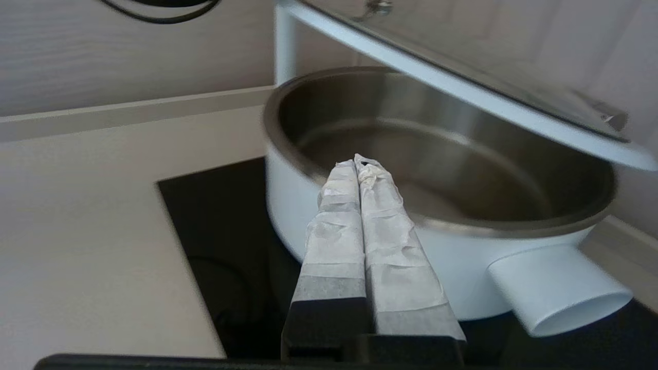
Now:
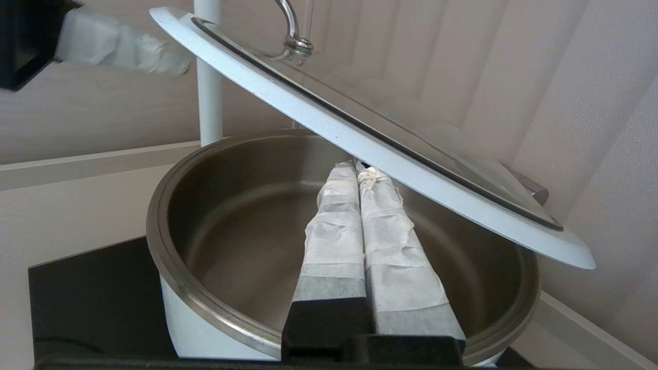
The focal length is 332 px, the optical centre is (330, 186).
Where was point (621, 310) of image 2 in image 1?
out of view
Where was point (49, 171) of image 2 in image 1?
[153, 110]
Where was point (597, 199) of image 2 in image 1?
out of view
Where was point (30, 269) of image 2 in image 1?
[158, 183]
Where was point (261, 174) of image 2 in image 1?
[338, 108]
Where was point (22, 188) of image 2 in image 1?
[135, 124]
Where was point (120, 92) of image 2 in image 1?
[205, 39]
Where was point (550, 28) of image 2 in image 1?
out of view
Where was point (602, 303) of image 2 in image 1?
out of view
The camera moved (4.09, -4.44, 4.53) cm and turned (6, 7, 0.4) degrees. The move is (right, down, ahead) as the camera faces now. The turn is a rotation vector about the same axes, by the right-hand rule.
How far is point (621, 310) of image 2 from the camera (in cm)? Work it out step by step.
Same point in image 1: out of view, so can't triangulate
Depth ≈ 33.3 cm
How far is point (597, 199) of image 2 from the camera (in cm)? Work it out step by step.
Same point in image 1: out of view, so can't triangulate
Depth ≈ 33.6 cm
